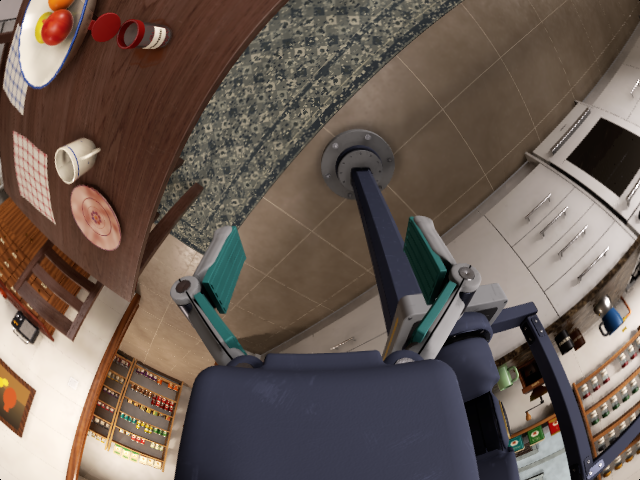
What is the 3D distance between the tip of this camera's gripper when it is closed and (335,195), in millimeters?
1138

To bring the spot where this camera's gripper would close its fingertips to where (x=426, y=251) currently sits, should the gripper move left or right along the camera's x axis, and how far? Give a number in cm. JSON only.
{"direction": "right", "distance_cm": 4.8}

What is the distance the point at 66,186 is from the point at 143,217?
11.69 inches

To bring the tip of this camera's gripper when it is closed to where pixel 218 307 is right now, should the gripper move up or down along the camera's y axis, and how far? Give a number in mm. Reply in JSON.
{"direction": "down", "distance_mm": 34}

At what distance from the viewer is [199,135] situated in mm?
1022

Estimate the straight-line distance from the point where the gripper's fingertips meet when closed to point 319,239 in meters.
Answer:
1.288

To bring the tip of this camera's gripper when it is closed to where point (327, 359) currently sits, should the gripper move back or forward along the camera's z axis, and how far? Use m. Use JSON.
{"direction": "back", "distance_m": 0.078}

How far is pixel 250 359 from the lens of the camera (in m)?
0.067

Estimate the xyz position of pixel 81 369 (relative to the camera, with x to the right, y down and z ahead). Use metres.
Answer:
(-1.889, 1.026, 1.019)

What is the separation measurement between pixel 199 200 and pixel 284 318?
118.4 cm

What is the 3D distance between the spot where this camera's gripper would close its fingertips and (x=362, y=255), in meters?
1.394

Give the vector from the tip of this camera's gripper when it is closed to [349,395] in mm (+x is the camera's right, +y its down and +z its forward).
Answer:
(5, 36, -91)

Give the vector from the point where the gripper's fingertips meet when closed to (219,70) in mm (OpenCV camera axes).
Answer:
(-154, -256, 143)

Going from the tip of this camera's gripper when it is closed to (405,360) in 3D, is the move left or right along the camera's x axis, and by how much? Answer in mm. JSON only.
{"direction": "right", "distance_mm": 23}

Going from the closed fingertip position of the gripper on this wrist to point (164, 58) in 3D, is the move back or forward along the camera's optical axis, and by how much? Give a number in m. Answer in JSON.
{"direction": "forward", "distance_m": 0.115}

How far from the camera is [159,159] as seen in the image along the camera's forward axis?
36.2cm

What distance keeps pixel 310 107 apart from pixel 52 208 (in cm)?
108.6

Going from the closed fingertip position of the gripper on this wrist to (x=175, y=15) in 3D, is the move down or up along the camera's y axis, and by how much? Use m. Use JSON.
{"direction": "up", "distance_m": 0.350}

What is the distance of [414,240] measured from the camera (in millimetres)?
121

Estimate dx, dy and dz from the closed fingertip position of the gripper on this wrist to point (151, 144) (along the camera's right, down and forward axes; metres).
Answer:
(-0.312, -0.174, 0.206)
